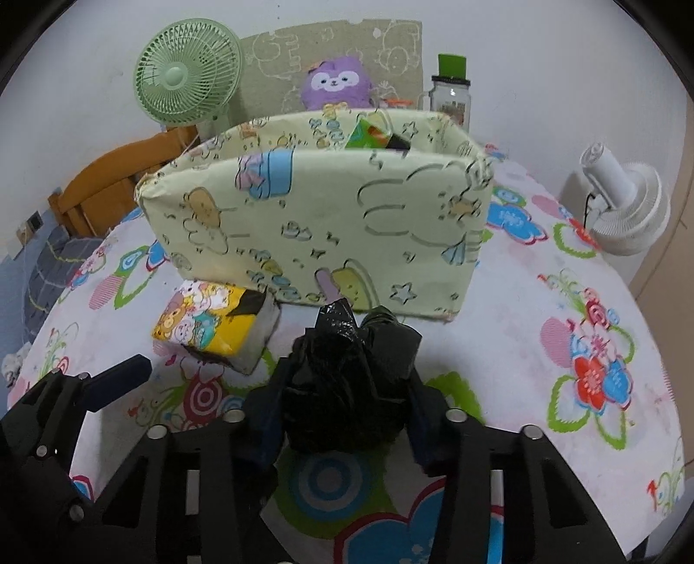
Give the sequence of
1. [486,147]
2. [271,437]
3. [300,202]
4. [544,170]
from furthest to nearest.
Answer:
[544,170], [486,147], [300,202], [271,437]

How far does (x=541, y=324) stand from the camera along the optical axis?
0.142m

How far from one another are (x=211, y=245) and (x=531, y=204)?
13.15 inches

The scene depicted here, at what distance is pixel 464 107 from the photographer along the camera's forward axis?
1.112ft

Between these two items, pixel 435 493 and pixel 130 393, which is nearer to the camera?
pixel 435 493

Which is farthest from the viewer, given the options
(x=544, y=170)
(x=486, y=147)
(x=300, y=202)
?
(x=544, y=170)

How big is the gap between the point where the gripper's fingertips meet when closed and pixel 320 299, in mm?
46

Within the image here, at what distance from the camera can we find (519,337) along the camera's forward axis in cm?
13.8

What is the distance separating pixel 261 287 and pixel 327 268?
48 millimetres

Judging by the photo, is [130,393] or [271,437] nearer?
[271,437]

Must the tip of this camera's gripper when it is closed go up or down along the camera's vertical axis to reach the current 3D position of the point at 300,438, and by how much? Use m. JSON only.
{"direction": "down", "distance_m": 0.020}

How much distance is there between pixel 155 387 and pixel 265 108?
606 millimetres

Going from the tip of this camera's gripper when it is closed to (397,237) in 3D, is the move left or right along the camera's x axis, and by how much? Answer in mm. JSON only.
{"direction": "right", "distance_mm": 22}

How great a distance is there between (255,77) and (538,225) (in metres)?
0.615

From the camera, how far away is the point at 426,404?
3.29 inches

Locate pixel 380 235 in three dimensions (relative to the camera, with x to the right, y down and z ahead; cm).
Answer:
(1.5, -2.7, 11.3)

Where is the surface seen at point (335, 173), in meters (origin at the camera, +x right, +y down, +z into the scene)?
(-0.003, -0.047, 0.094)

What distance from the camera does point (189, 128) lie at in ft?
1.555

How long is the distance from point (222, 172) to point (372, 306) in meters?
0.104

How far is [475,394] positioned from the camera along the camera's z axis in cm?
11.9

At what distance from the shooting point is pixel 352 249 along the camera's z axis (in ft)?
0.400

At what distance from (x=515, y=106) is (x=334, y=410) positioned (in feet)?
2.292

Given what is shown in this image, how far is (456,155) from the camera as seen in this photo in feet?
0.395

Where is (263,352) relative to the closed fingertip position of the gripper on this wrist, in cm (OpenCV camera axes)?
(-4.8, -0.4, 1.9)

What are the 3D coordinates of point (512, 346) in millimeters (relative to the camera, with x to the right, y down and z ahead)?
(99, 29, 135)

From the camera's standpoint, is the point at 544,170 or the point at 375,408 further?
the point at 544,170

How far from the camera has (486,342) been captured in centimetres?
13.9
